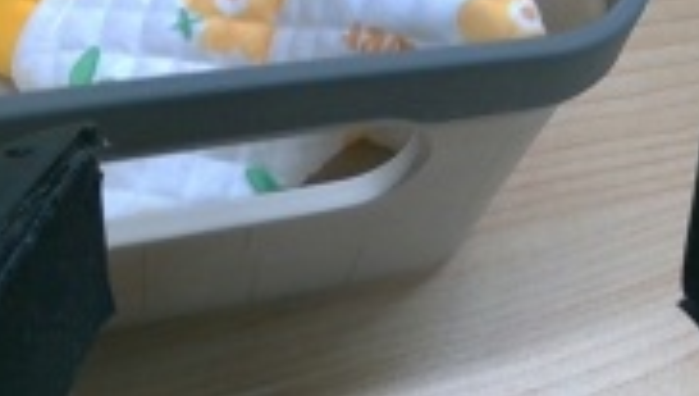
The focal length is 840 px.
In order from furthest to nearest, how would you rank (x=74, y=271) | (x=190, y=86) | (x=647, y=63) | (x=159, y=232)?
(x=647, y=63), (x=159, y=232), (x=190, y=86), (x=74, y=271)

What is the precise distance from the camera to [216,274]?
0.582 ft

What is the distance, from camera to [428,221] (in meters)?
0.185

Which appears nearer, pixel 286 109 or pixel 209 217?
pixel 286 109

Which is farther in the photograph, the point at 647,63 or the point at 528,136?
the point at 647,63

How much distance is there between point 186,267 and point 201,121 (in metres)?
0.050

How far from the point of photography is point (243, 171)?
200mm

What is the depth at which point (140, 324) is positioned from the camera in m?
0.195

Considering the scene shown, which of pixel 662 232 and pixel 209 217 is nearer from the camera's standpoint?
pixel 209 217

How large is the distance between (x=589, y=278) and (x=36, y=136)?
172mm

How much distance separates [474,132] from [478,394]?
0.249 feet

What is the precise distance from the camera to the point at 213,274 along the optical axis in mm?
177

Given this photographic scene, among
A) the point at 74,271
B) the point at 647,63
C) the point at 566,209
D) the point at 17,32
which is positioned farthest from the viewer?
the point at 647,63

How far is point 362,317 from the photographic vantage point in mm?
210

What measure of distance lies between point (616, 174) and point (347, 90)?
5.72 inches

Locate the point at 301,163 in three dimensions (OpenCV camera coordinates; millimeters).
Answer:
(-12, -8, 195)

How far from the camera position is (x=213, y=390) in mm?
192

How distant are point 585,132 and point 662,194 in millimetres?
29

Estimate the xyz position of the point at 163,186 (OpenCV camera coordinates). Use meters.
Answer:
(-0.044, -0.003, 0.196)

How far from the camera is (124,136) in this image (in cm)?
12.4

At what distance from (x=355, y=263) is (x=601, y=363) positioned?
0.070 meters

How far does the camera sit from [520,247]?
0.231 meters

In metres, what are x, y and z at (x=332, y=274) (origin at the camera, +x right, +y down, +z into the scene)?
(-0.004, 0.018, 0.198)
